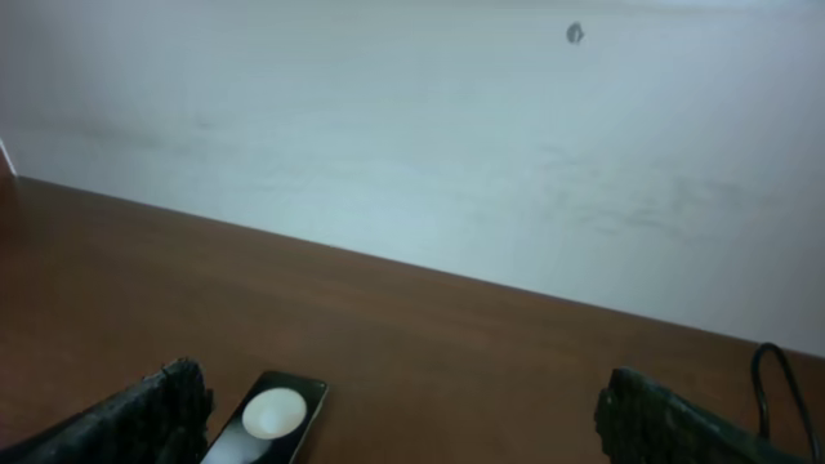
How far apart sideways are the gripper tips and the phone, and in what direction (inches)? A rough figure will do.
left: 5 inches
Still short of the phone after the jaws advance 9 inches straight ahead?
no
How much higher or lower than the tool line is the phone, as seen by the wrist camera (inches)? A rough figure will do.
down: 9 inches
